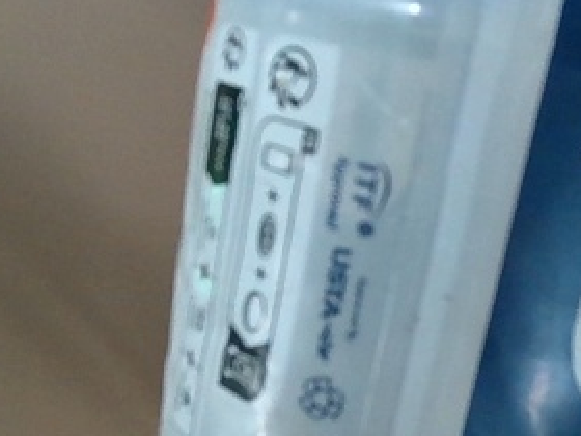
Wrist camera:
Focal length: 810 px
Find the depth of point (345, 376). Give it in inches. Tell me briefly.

Close to 3.3 inches.

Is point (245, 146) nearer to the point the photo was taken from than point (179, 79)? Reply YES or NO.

YES

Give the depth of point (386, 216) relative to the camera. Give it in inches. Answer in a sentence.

Point (386, 216) sits about 3.2 inches away.

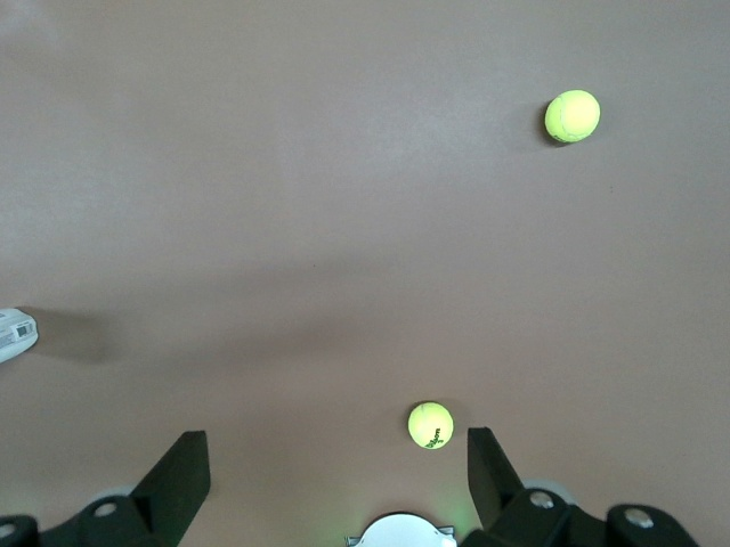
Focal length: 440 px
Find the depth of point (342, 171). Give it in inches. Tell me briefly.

Close to 24.9 inches.

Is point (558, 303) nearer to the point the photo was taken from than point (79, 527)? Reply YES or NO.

NO

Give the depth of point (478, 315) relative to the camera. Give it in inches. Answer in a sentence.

Point (478, 315) sits about 26.5 inches away.

